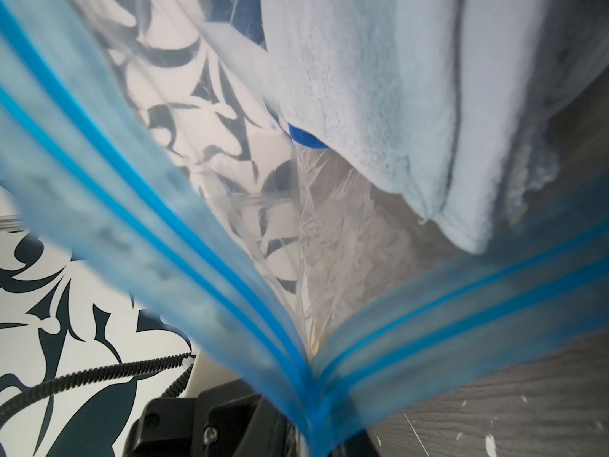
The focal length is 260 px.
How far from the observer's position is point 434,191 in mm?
96

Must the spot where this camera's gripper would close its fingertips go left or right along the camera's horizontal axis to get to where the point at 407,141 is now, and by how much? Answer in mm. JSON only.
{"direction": "right", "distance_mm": 32}

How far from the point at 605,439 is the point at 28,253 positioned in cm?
113.9

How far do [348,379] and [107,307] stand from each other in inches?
31.58

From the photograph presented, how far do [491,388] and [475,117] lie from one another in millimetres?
115

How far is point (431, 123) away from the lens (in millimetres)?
83

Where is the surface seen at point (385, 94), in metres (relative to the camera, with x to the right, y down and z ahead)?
(0.030, -0.045, 0.092)

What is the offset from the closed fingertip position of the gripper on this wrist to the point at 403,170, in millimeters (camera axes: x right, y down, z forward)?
(33, -74, 10)

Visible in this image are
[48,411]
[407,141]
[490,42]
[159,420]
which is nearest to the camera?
[490,42]

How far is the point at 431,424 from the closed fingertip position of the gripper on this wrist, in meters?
0.134

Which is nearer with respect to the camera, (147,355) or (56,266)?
(147,355)

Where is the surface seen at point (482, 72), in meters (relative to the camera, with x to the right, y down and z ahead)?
(0.047, -0.039, 0.067)

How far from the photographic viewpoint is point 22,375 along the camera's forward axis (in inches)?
24.26

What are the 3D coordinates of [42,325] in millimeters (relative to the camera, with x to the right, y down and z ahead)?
(-678, 234, 674)

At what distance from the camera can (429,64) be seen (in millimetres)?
74

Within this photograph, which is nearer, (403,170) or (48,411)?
(403,170)

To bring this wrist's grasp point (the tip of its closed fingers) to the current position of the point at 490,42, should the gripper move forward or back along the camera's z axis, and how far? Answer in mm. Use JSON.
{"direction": "back", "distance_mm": 31}

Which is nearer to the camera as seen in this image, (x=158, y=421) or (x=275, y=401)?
(x=275, y=401)

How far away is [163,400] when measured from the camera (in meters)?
0.145

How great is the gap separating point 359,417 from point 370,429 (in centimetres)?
28.1

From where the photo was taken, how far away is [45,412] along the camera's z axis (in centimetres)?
58.0

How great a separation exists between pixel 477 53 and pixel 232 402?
0.164m

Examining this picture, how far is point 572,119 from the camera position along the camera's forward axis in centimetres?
7.1

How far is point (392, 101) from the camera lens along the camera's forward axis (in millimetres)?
92

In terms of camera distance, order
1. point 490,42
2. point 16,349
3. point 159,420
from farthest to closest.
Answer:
point 16,349 → point 159,420 → point 490,42

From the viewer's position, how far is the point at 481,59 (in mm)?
66
